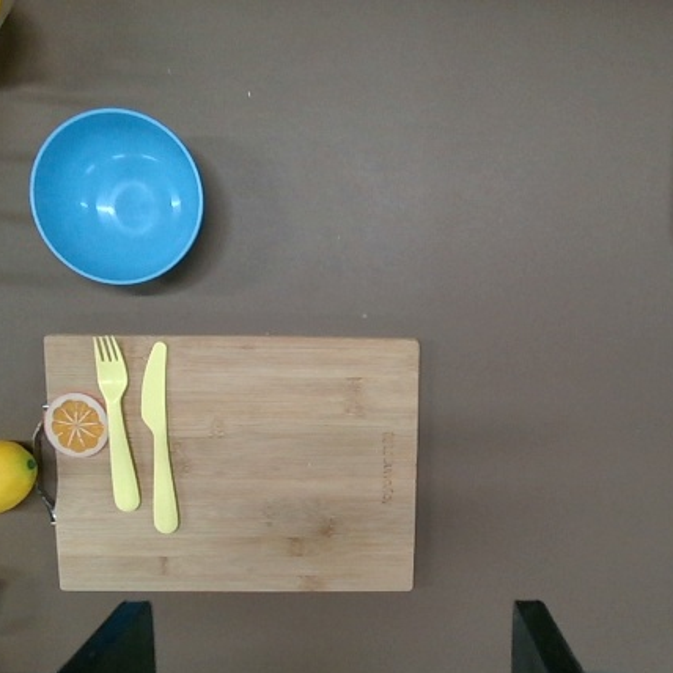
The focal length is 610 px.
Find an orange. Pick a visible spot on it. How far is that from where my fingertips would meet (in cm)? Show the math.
Where the fingertips would meet: pixel (334, 614), depth ≈ 16.4 cm
Orange: pixel (76, 425), depth ≈ 54.0 cm
Ahead = object depth - fingertip depth = 54.0 - 16.4 = 37.6 cm
Right of the fingertips ≈ -25.4 cm
Down from the fingertips ≈ -2.6 cm
Total distance = sqrt(ahead^2 + right^2 + down^2) = sqrt(37.6^2 + (-25.4)^2 + (-2.6)^2) = 45.4 cm
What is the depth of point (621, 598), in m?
0.599
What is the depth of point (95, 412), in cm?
53.8
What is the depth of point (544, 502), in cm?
58.3
